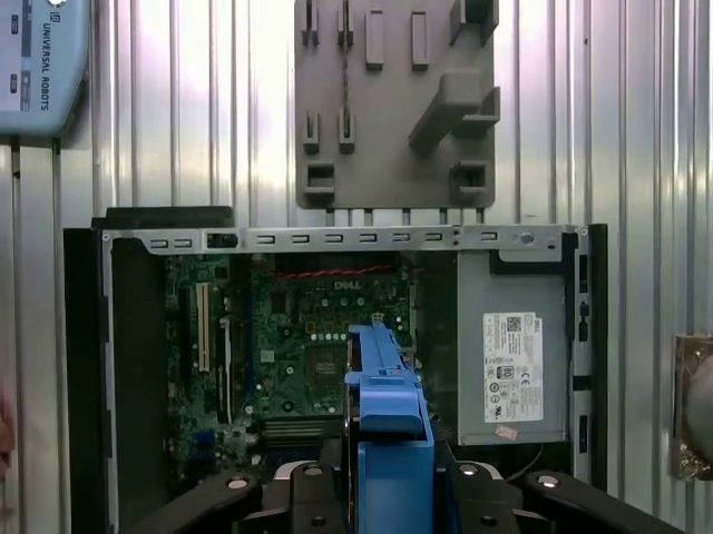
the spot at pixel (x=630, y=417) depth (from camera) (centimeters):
48
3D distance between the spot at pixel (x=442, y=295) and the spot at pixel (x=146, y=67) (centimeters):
38
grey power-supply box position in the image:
(x=513, y=356)
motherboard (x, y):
(x=313, y=346)
